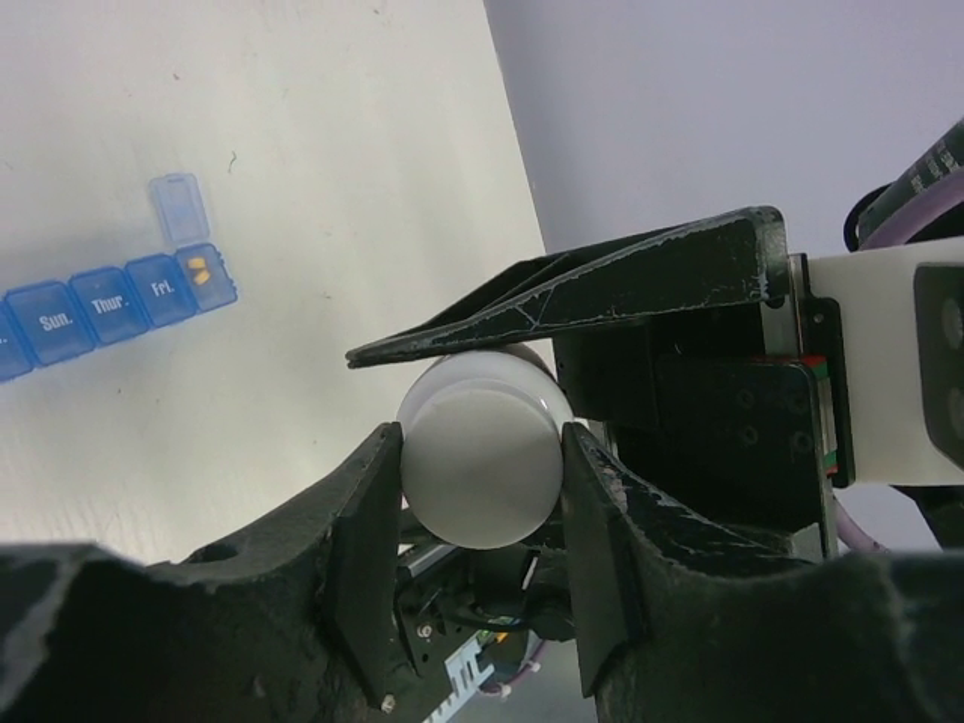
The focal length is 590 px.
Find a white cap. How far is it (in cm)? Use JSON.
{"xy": [484, 414], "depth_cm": 13.7}
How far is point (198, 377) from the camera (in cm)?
35.8
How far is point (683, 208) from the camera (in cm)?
64.5
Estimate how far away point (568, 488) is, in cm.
13.6
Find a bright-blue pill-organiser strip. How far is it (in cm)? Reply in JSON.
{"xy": [54, 323], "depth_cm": 28.7}
